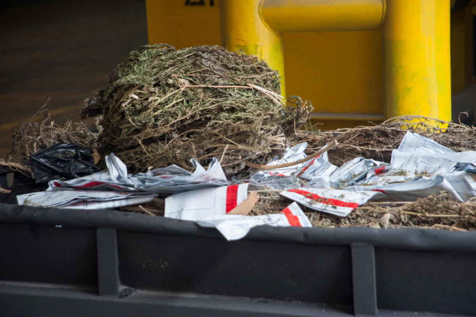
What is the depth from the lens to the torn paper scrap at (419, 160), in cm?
686.2
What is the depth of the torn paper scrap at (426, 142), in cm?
701.2
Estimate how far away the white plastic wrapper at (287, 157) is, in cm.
694.4
